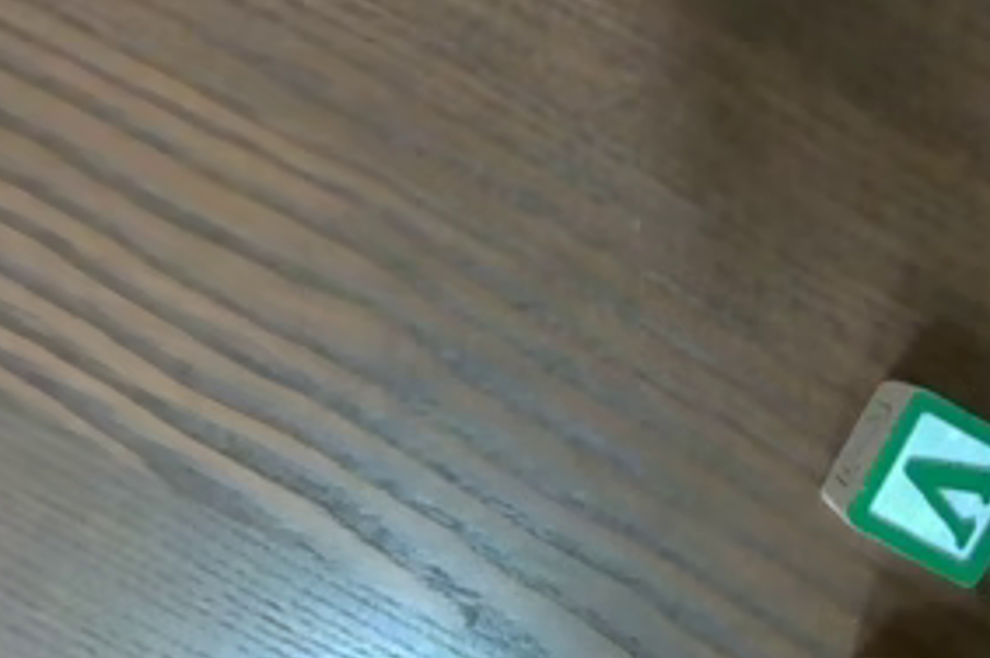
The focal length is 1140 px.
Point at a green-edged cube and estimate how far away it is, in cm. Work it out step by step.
Location: (932, 481)
Edges: (896, 546), (968, 414)
Apparent size = √((968 - 896)² + (546 - 414)²) = 150 px
Physical size ≈ 2.9 cm
Distance from the camera = focal length · physical size / apparent size = 1140 · 2.9 / 150 = 22.0 cm
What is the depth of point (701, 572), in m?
0.256
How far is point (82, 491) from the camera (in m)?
0.253
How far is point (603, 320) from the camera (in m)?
0.249
